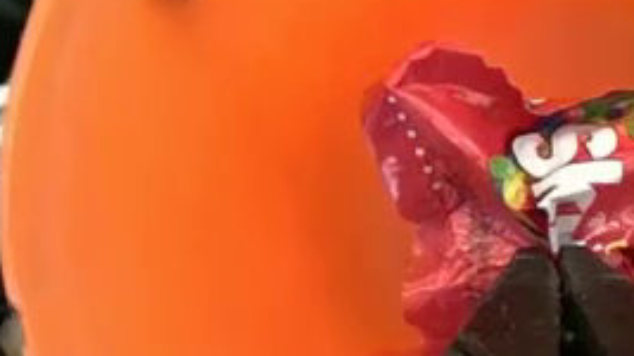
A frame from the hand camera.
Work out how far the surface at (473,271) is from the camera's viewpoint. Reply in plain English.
It's roughly 0.119 meters from the lens.

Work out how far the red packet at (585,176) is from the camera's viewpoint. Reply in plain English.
It's roughly 0.113 meters from the lens.

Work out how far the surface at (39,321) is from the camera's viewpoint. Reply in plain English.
It's roughly 0.156 meters from the lens.

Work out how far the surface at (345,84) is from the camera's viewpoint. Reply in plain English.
It's roughly 0.220 meters from the lens.

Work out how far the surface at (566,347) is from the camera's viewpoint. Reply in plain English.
It's roughly 0.084 meters from the lens.

